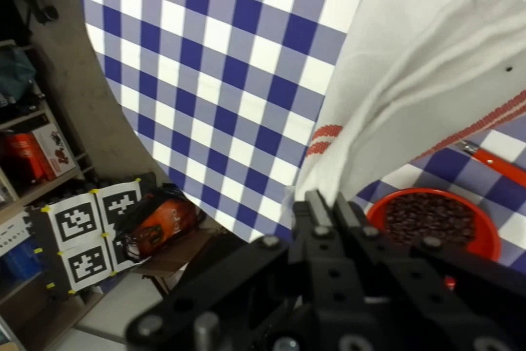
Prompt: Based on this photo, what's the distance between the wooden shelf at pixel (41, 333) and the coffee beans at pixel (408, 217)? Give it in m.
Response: around 2.331 m

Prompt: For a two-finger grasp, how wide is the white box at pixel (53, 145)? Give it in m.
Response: around 0.131 m

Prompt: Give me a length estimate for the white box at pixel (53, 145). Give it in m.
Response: around 0.269 m

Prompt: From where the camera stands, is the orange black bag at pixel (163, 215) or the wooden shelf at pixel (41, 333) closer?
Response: the orange black bag

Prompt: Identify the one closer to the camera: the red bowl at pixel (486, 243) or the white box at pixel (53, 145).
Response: the red bowl

